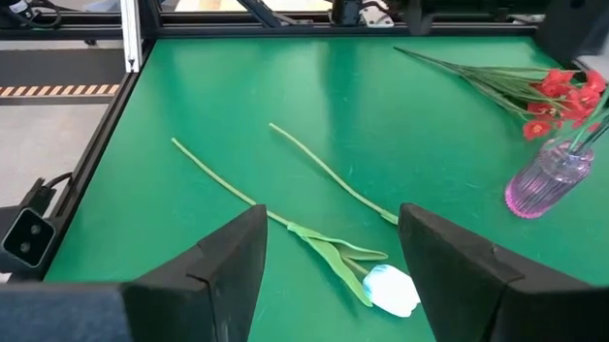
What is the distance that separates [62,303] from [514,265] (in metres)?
0.078

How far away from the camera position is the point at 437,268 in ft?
0.269

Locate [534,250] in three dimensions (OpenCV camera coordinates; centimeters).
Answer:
(23.7, 8.2, 32.6)

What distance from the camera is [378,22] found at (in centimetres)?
60.0

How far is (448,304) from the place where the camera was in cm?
7.8

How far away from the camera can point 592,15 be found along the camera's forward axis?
174mm

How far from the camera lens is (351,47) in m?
0.576

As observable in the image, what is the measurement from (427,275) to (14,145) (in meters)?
1.993

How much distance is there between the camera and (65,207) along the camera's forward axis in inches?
13.52

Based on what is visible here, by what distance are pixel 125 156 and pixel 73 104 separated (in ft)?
5.529

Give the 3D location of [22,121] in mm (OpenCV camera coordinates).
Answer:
(-1443, -253, 1585)

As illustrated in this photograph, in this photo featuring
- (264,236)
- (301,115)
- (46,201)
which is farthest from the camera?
(301,115)

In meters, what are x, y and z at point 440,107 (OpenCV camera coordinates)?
(0.204, -0.096, 0.472)

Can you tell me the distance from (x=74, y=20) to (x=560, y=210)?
0.830 m

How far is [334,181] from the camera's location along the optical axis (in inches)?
14.78

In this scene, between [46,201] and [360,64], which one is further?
[360,64]

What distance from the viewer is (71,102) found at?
1.692 metres

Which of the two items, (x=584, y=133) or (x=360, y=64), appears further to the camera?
(x=360, y=64)

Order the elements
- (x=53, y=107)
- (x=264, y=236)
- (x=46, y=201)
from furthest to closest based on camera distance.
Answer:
(x=53, y=107), (x=46, y=201), (x=264, y=236)

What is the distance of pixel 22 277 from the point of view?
0.941 ft

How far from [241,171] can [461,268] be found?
1.082ft

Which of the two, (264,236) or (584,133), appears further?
(584,133)

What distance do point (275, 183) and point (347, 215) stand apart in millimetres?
91
